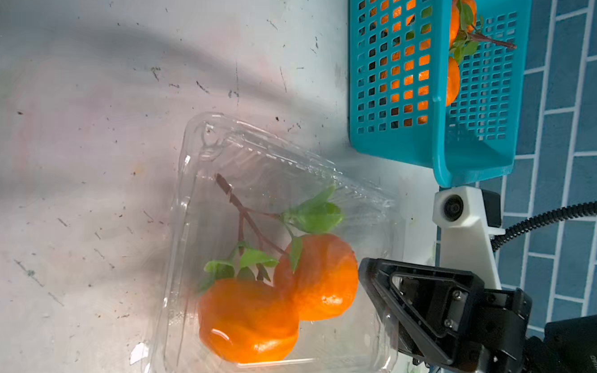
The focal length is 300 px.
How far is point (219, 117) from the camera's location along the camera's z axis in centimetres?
21.5

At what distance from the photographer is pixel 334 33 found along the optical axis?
0.311 metres

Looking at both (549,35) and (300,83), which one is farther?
(549,35)

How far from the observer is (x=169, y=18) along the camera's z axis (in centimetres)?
19.2

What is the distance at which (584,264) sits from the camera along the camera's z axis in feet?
1.622

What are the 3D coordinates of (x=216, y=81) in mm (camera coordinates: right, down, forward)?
(-57, -66, 215)

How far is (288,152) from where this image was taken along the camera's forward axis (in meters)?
0.267

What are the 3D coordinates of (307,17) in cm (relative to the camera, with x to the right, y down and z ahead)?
(0.7, -13.6, 28.3)

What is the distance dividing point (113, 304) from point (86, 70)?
119 millimetres

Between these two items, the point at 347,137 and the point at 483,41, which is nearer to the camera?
the point at 347,137

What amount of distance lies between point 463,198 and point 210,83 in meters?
0.205

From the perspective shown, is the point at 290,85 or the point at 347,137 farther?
the point at 347,137

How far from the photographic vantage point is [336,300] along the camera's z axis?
19.4 centimetres

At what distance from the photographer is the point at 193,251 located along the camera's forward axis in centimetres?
20.1

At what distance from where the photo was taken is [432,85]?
246mm

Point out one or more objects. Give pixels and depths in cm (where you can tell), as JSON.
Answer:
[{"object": "clear container", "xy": [268, 158]}, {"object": "teal basket", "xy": [440, 136], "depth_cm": 24.6}]

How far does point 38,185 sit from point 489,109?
0.570 m

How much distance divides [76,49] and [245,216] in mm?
135
